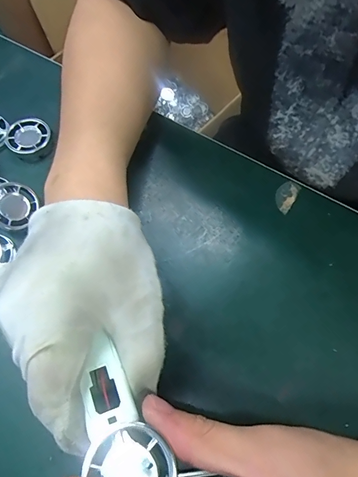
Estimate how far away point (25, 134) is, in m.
0.328
